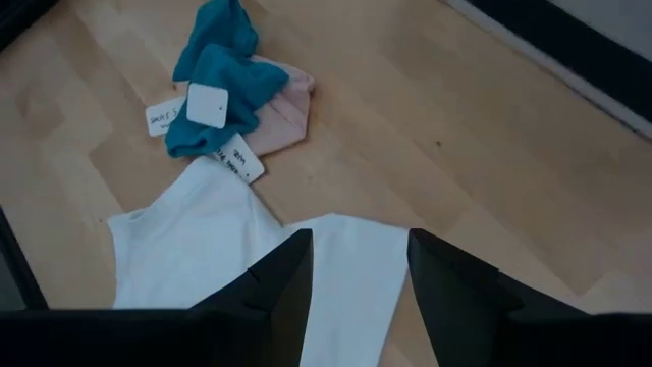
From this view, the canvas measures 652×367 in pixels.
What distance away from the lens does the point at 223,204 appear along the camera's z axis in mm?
301

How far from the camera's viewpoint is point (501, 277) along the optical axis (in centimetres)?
7.0

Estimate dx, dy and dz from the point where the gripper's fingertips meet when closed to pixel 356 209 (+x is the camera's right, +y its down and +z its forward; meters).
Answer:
(0.014, 0.003, 0.192)

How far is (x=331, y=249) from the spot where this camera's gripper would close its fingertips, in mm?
185

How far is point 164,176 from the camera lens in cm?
34.9

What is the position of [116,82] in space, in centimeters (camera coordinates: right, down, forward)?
(-25.7, -12.6, 39.5)

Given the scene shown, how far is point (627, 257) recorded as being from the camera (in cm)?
25.1

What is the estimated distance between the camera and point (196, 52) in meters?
0.30

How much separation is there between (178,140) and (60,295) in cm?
20.7

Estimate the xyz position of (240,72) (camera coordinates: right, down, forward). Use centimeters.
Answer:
(-8.2, -10.6, 30.6)

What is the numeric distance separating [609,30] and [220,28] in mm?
354

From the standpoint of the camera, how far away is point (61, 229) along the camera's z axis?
0.36 m

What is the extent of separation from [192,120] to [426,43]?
0.25 meters

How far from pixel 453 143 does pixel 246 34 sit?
233 mm

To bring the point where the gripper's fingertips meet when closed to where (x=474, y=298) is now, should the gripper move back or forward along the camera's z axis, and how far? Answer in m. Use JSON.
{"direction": "back", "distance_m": 0.043}

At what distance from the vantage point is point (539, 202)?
273 mm

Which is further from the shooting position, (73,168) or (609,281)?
(73,168)

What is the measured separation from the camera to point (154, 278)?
296 mm

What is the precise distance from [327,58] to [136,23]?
261 mm

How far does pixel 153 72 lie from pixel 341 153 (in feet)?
0.83

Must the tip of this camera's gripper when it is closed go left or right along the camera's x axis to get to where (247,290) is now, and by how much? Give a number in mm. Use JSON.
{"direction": "left", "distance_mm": 27}

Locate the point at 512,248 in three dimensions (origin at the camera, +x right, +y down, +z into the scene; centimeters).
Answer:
(15.0, 5.1, 26.9)

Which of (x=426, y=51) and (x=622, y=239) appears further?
(x=426, y=51)

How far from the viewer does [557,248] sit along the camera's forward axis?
0.26 m

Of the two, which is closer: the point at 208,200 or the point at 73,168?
the point at 208,200
